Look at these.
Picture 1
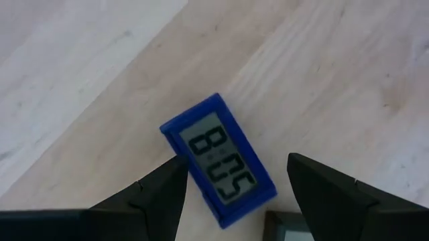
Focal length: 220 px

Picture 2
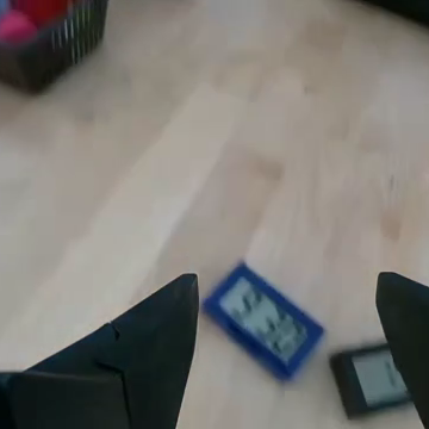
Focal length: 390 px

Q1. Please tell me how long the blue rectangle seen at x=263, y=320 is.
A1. About 0.063 m.

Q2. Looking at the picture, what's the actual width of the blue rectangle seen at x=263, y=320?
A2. The blue rectangle seen at x=263, y=320: about 0.036 m.

